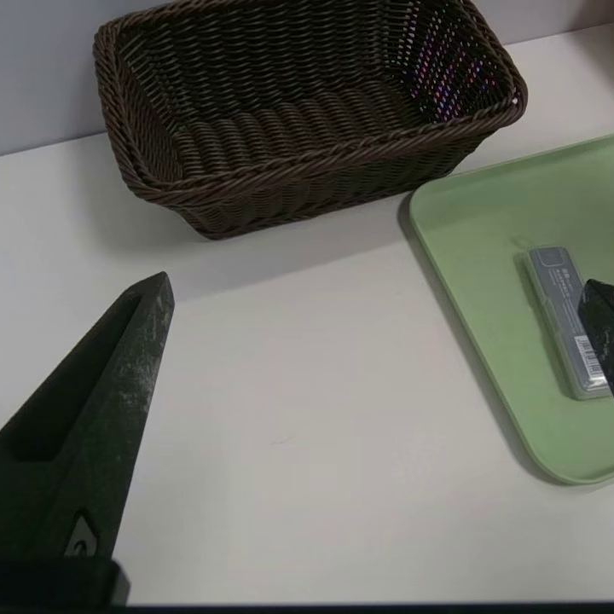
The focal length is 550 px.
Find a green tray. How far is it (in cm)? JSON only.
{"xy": [596, 197], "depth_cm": 47.6}
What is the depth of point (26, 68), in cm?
45.2
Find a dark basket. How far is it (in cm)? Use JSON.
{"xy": [292, 107], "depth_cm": 52.1}
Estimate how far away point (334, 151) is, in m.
0.371
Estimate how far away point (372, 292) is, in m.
0.432
